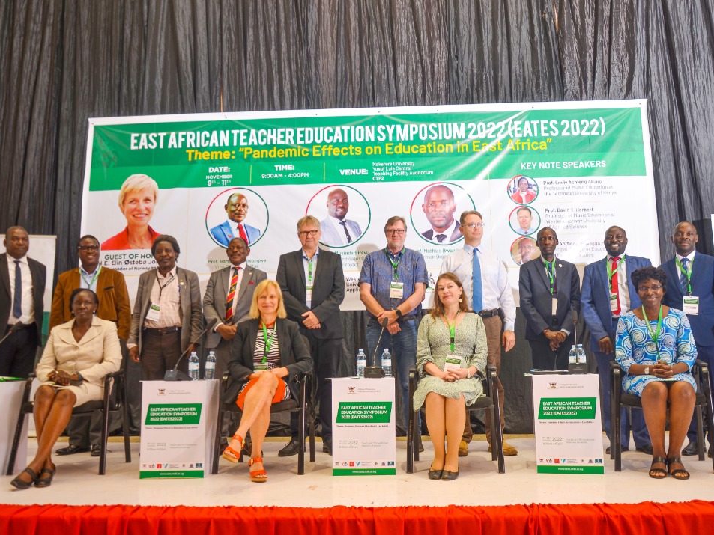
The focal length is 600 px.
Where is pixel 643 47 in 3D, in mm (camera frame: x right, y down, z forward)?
(2656, -2039, 5468)

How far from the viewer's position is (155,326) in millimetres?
4411

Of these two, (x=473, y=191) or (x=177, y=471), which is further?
(x=473, y=191)

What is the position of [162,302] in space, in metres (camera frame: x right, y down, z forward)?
(-1.43, 0.26, 4.45)

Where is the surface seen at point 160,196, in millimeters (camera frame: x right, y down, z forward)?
(-1731, -629, 5349)

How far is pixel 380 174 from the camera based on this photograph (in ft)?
17.1

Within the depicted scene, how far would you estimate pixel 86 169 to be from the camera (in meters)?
5.44

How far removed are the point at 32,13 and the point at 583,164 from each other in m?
5.39

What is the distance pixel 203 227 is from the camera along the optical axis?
5.24 m

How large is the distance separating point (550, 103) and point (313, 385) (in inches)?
124

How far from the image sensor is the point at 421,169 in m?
5.18

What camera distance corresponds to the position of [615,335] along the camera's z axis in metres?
3.95

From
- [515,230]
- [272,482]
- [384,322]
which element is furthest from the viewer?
[515,230]

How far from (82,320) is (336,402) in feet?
5.86

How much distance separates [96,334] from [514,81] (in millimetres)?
4118

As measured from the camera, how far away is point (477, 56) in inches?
219

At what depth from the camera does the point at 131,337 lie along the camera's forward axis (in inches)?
175

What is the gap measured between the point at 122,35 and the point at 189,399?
157 inches

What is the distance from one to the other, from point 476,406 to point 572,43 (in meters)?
3.74

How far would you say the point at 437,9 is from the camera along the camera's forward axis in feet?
18.5

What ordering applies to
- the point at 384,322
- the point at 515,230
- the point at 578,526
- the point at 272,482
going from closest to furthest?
the point at 578,526
the point at 272,482
the point at 384,322
the point at 515,230

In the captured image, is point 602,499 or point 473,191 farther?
point 473,191

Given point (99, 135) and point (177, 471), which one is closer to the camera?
point (177, 471)
